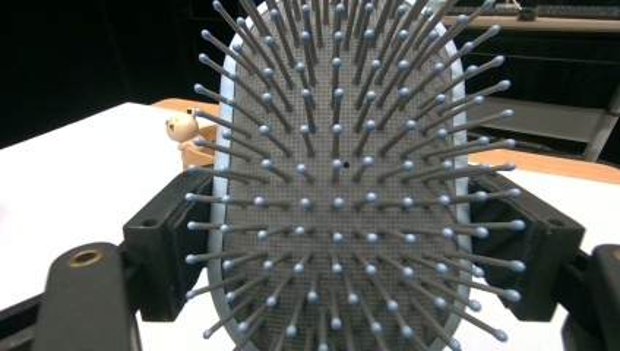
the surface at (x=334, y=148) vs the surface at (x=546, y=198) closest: The surface at (x=334, y=148).
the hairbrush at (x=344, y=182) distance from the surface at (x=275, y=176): 19 mm.
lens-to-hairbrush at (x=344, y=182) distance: 83 mm.
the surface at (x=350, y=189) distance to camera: 82 mm.
